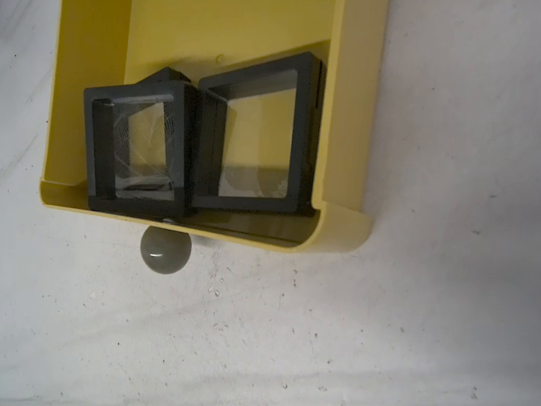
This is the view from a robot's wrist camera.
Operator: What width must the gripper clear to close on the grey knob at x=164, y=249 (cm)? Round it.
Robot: Approximately 3 cm.
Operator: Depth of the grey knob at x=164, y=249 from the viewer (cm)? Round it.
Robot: I'd estimate 19 cm.
